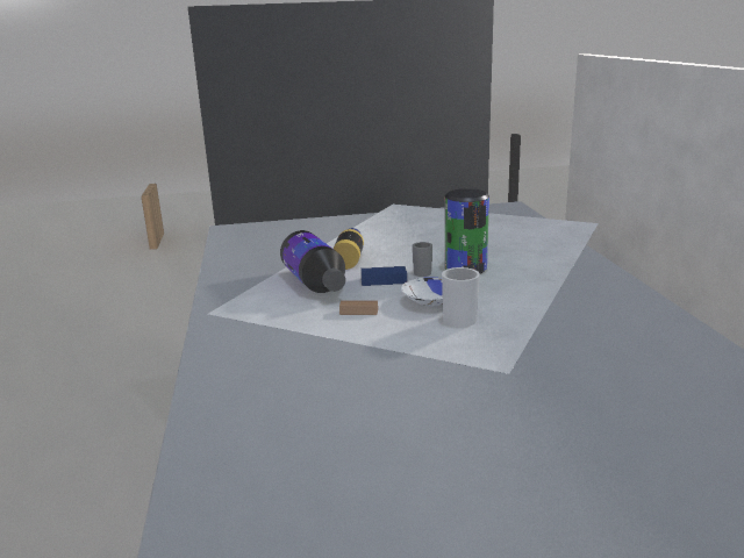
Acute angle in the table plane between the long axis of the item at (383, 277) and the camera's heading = 88 degrees
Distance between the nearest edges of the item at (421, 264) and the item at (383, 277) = 14 millimetres
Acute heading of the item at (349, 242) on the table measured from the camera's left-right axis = 85 degrees
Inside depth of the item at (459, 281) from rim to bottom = 62 millimetres
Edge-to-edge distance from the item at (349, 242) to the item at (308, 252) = 11 millimetres
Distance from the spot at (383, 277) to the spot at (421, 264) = 65 millimetres
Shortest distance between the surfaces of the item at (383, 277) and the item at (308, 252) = 26 millimetres
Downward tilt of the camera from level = 21 degrees
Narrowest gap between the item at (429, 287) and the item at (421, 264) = 54 millimetres
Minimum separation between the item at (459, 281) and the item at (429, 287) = 8 millimetres
